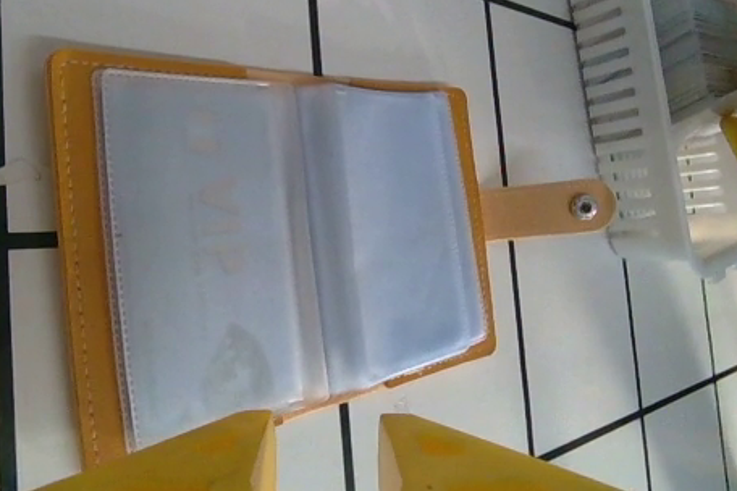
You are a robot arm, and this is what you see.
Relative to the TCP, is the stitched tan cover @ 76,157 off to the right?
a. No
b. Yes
a
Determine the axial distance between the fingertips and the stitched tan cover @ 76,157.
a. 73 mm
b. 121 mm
a
